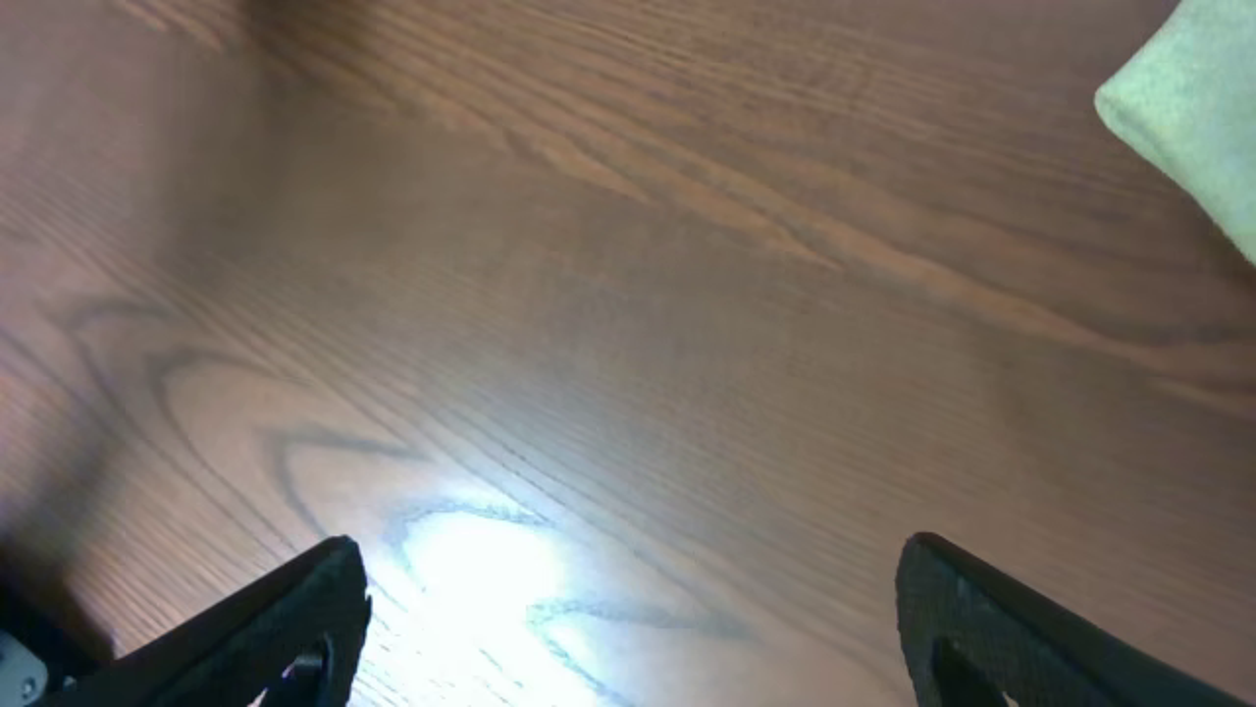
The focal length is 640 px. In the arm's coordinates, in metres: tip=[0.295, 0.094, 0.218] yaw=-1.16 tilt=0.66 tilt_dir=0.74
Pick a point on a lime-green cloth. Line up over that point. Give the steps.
Lime-green cloth: pixel (1174, 105)
Where the gripper would land: (736, 509)
Offset right in the picture ≈ 0.193 m
Offset up in the picture ≈ 0.175 m
Picture right, in the arm's axes = (cos(yaw), sin(yaw)) = (cos(-1.16), sin(-1.16)) = (0.399, -0.917)
Picture up, in the arm's axes = (-sin(yaw), cos(yaw)) = (0.917, 0.399)
Move = offset right · picture right + offset up · picture up = 0.193 · (0.399, -0.917) + 0.175 · (0.917, 0.399) = (0.237, -0.107) m
Target = tip + move = (0.295, 0.094) + (0.237, -0.107) = (0.532, -0.013) m
Distance to move = √(0.237² + (-0.107)²) = 0.260 m
Lined up before moving (within 0.02 m)? 0.260 ≥ 0.02, so no
